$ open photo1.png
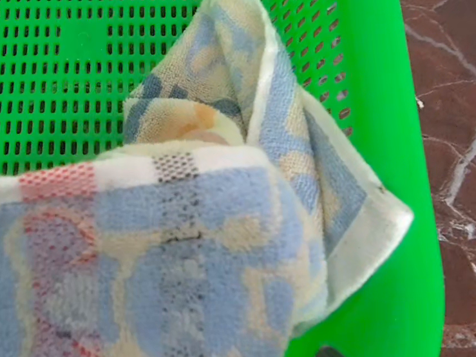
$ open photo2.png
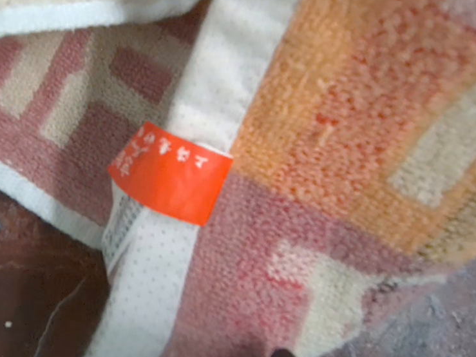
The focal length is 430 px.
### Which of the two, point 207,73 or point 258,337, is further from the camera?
Farther: point 258,337

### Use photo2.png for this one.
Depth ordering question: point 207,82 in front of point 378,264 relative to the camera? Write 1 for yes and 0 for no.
1

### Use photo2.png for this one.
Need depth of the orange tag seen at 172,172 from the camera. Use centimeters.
Approximately 8.5 cm.

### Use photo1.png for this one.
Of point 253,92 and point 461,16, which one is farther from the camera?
Point 461,16 lies farther out.

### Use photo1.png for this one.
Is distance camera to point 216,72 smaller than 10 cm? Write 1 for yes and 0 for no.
0

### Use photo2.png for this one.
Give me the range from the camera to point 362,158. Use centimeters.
Its depth is about 9.0 cm.

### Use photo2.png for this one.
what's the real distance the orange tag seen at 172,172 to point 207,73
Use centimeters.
Roughly 1.9 cm in a straight line.

